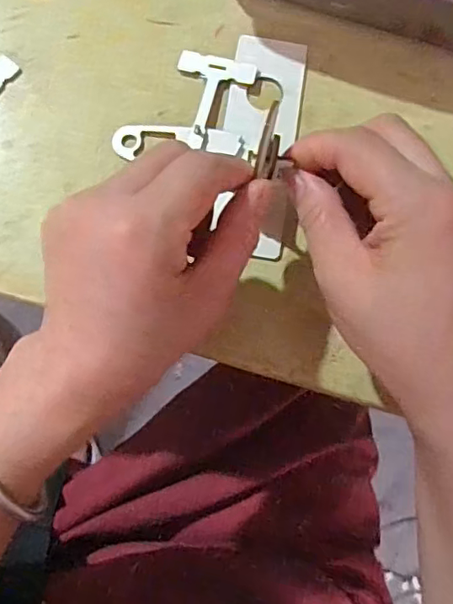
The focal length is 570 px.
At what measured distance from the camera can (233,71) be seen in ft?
1.154

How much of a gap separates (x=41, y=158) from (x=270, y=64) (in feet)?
0.514

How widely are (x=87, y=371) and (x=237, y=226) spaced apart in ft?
0.303

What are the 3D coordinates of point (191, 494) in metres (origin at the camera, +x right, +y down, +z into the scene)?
(-0.029, 0.154, 0.469)

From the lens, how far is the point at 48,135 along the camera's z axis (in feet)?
1.109

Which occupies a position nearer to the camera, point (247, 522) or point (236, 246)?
point (236, 246)

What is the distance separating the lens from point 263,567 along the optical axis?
17.70 inches

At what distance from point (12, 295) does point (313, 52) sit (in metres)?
0.246

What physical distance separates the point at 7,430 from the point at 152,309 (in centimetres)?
8.9

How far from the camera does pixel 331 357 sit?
323 mm

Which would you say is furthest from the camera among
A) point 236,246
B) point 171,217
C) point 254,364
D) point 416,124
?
point 416,124

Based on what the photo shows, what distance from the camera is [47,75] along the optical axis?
1.134ft

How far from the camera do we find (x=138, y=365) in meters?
0.243

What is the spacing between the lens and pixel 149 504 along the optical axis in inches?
18.01

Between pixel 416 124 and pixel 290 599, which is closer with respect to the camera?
pixel 416 124

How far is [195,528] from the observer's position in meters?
0.456

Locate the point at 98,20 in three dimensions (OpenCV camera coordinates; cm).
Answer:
(-8.5, -18.5, 35.6)

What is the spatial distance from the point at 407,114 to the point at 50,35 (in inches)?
9.25

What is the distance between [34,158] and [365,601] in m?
0.400

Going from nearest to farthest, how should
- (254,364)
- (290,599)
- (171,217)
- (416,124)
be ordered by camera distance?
(171,217), (254,364), (416,124), (290,599)

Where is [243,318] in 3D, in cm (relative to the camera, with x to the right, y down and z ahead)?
(0.9, 0.9, 32.8)

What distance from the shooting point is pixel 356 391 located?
0.325 meters

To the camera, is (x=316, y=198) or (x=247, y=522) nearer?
(x=316, y=198)
